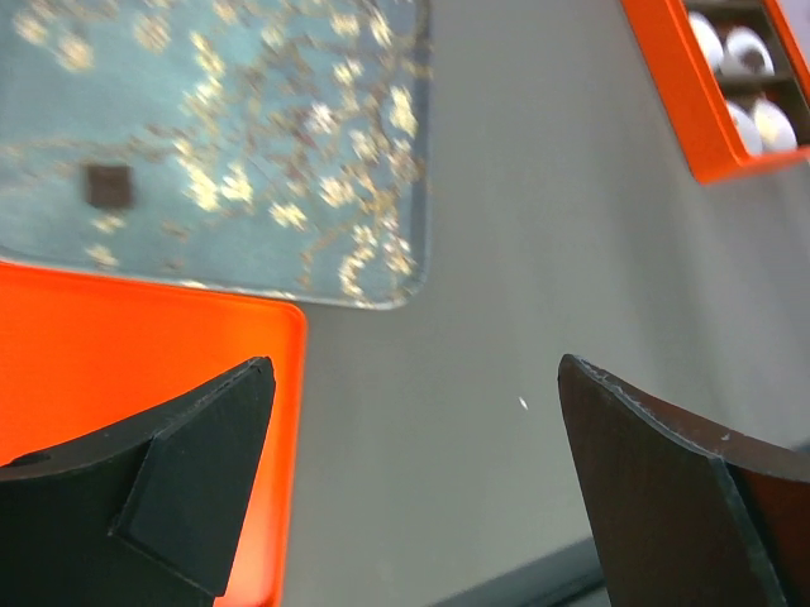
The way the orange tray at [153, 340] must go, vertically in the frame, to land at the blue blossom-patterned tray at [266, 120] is up.
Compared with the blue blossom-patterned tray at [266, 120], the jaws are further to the right in the image.
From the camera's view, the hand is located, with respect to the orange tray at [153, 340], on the right.
